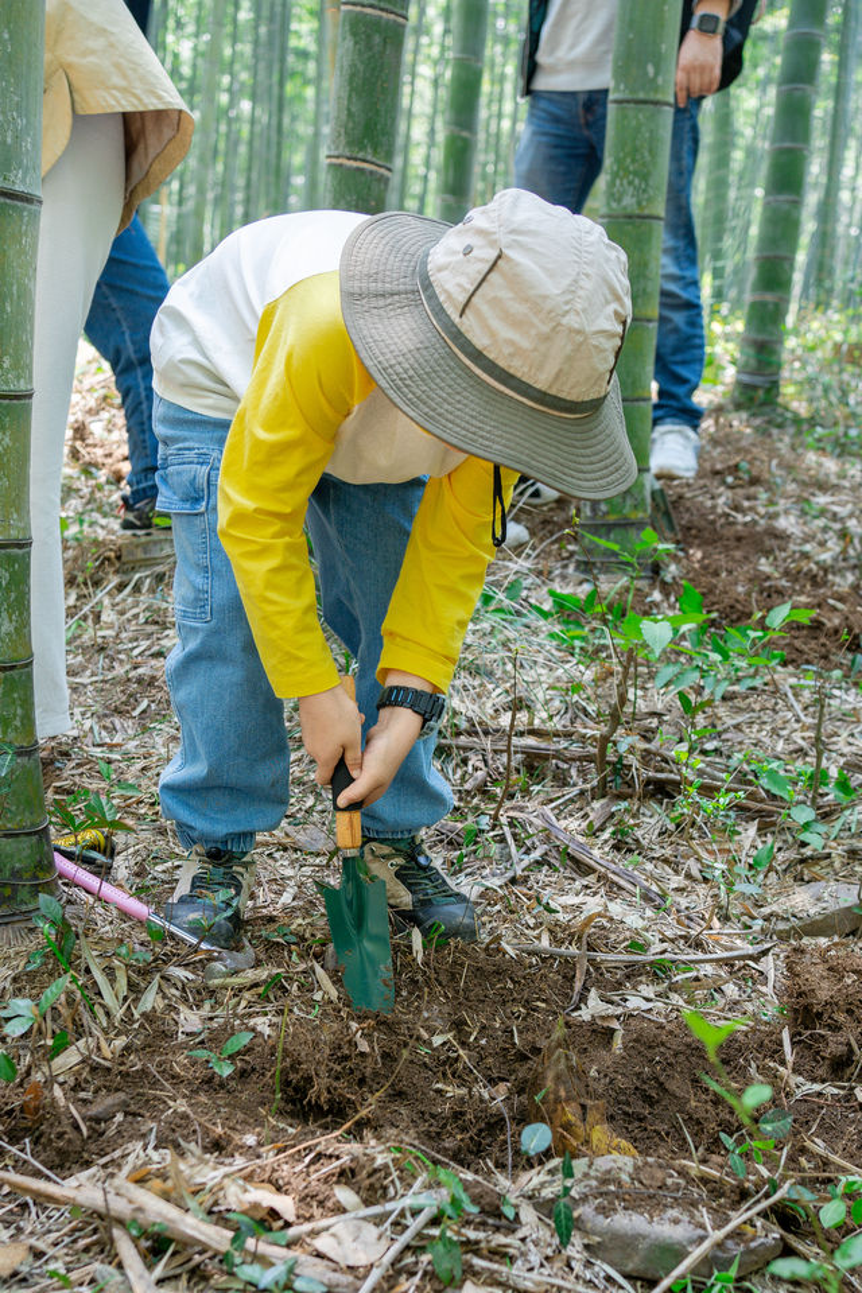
Operator: Distance from camera to the flat stone seen at (659, 1220): does it exceed 67 centimeters?
Robot: yes
Operator: Along the viewing direction, how far away is the black shoe seen at (420, 889)?
Robot: From where the picture was taken, the black shoe seen at (420, 889) is about 173 centimeters away.
Operator: What's the length of the vector from the yellow long-sleeve shirt seen at (291, 459) to the green hand trowel seen at (358, 912)?
Robot: The direct distance between the yellow long-sleeve shirt seen at (291, 459) and the green hand trowel seen at (358, 912) works out to 44 centimeters.
